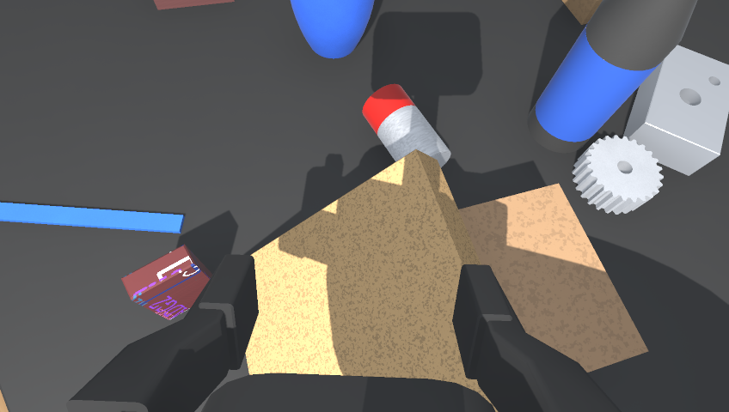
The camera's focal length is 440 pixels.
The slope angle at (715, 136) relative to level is 0°.
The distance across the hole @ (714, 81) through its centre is 0.3 in.
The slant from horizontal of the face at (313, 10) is 87°.
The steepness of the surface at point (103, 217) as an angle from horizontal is 0°.
